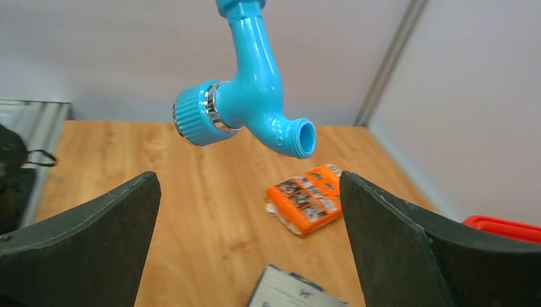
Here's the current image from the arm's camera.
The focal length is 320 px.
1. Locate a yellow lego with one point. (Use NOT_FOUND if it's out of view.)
NOT_FOUND
